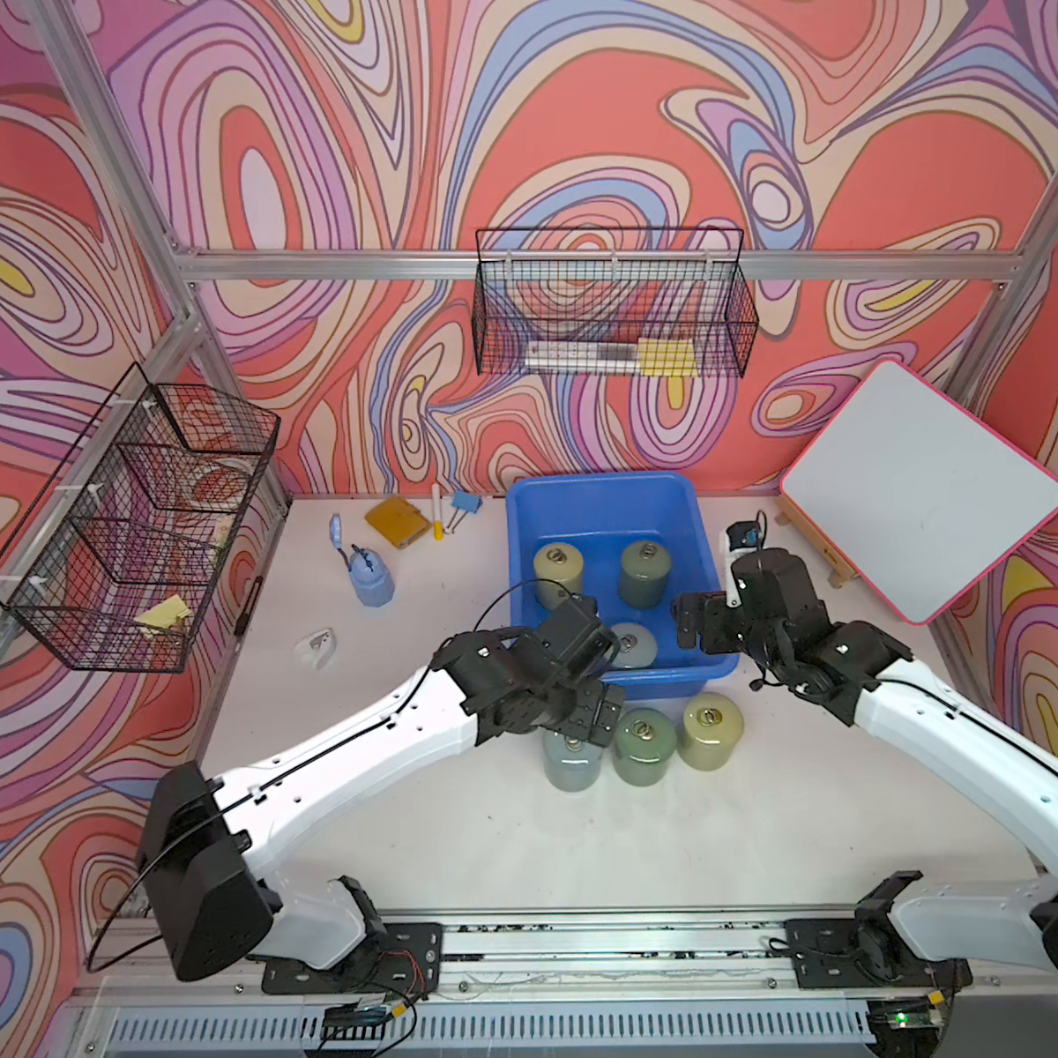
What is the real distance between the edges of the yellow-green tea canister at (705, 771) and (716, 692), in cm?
11.8
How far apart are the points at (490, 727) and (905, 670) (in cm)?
34.7
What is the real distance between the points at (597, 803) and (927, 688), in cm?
47.9
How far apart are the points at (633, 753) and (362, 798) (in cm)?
44.3
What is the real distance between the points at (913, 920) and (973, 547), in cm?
50.5
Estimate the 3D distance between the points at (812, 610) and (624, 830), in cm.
42.0
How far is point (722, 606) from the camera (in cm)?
71.5
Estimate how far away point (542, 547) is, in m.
1.029
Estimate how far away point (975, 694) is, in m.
1.009
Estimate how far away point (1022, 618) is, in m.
0.940
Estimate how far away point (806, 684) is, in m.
0.563
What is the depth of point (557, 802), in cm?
86.8
